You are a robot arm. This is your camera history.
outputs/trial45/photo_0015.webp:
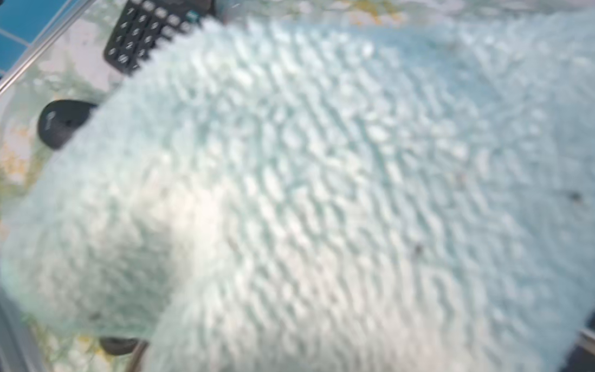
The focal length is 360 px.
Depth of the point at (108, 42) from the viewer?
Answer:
Depth: 18.1 inches.
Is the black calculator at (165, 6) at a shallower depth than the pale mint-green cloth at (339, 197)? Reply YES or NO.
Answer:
NO
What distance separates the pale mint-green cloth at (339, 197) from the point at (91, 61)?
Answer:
I'd say 20.9 inches.
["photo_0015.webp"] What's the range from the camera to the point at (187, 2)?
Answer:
It's roughly 16.6 inches from the lens.
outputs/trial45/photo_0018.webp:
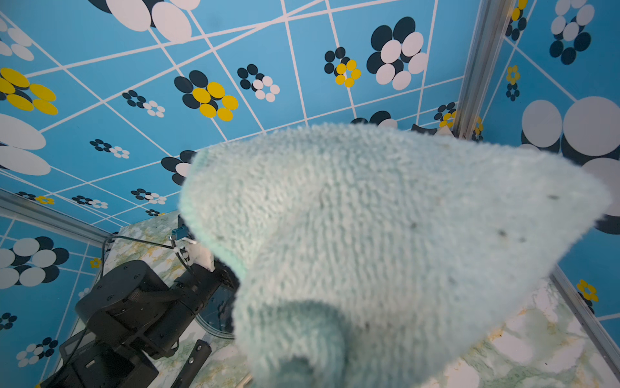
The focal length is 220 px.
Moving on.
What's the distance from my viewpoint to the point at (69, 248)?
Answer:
It's 26.6 inches away.
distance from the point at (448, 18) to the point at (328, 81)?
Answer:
approx 9.7 inches
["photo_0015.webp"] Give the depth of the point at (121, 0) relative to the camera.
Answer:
19.2 inches.
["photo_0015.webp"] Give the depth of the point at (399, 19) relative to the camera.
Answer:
I'd say 14.9 inches.
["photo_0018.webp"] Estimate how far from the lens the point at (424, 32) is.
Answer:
Estimated at 16.6 inches.
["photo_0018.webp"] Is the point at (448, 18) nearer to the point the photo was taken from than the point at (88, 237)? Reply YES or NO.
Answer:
YES
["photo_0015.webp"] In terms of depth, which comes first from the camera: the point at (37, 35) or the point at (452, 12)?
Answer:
It's the point at (452, 12).
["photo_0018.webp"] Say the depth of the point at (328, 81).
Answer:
The depth is 18.6 inches.
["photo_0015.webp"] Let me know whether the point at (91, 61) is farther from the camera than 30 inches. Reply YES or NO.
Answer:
NO
